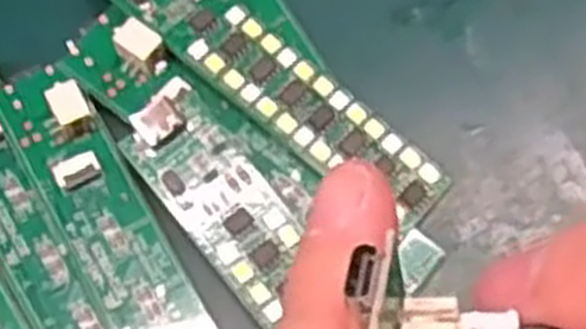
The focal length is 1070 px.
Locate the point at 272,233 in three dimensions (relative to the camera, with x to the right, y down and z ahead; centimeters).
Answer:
(-0.4, 1.3, 20.0)

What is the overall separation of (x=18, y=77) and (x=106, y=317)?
5.2cm

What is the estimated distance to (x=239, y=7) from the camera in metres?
0.215

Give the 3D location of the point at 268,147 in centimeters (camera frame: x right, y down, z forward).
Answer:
(-0.5, -0.3, 20.8)

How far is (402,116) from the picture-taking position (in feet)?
0.701

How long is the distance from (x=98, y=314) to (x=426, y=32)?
86 mm

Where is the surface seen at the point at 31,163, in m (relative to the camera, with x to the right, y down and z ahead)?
(-0.051, 0.000, 0.209)

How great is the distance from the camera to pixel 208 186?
0.662 ft

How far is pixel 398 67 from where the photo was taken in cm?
21.7

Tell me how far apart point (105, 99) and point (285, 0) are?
4.2 centimetres

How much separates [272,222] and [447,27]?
5.5 centimetres

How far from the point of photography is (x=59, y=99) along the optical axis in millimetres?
206

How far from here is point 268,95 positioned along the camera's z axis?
208mm

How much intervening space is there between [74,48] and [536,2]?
0.094 meters

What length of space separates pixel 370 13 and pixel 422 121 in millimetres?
25

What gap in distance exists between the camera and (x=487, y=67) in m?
0.215

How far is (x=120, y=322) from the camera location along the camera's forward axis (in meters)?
0.198

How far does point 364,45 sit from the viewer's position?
0.218 m
